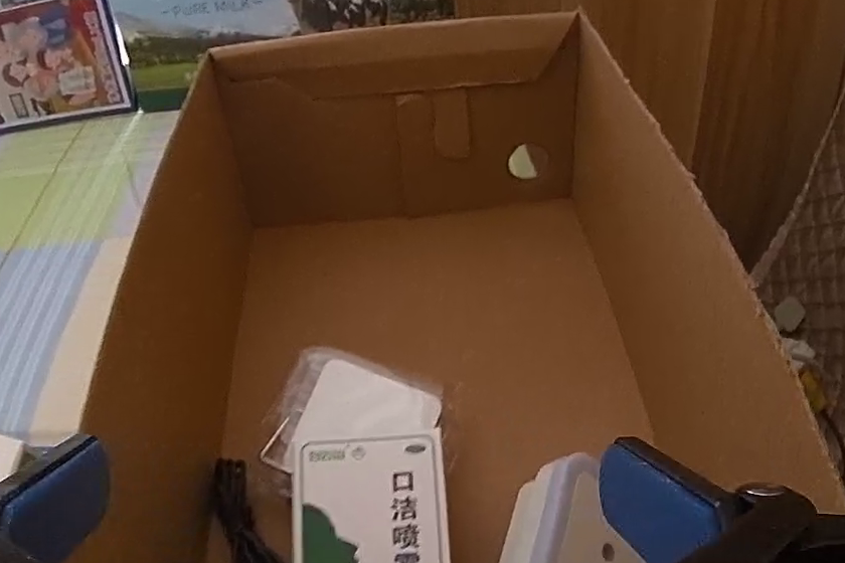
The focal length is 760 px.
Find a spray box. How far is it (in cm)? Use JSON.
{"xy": [370, 499], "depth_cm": 26.7}
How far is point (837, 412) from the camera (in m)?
0.669
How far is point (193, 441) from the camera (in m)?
0.312
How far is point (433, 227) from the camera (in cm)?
46.1
